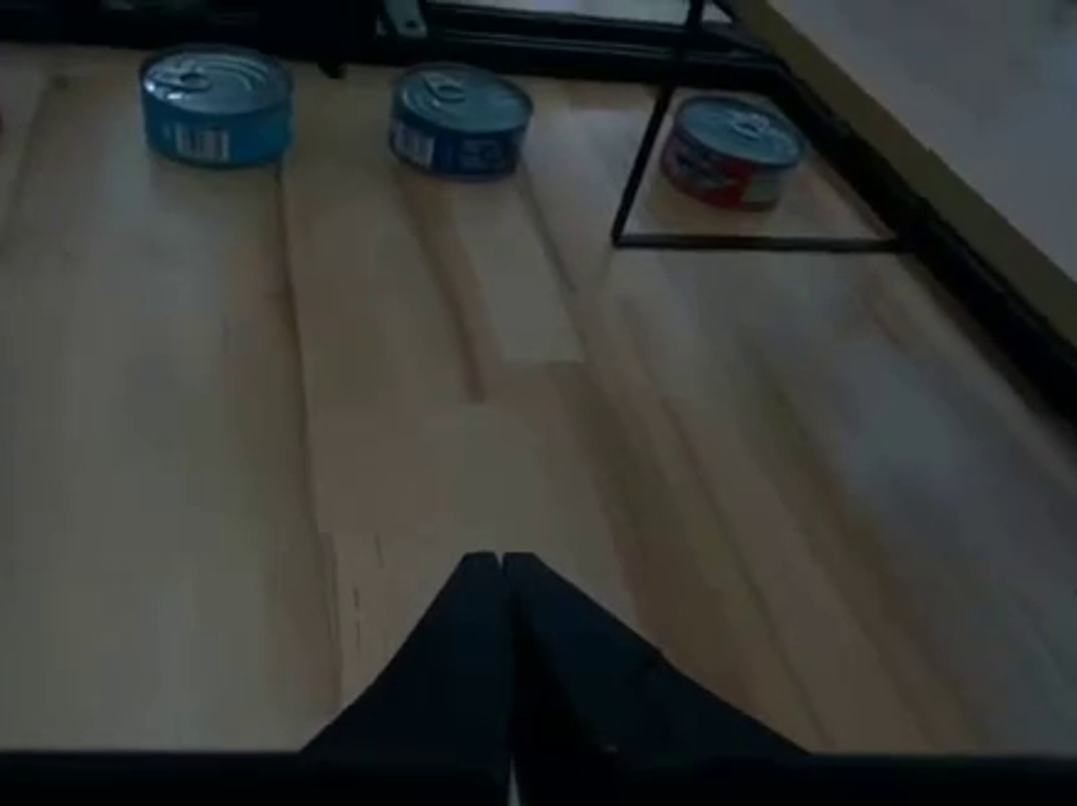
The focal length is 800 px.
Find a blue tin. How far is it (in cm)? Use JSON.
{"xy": [215, 87], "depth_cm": 43.9}
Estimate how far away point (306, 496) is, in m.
0.301
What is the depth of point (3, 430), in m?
0.301
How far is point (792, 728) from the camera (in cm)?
25.6
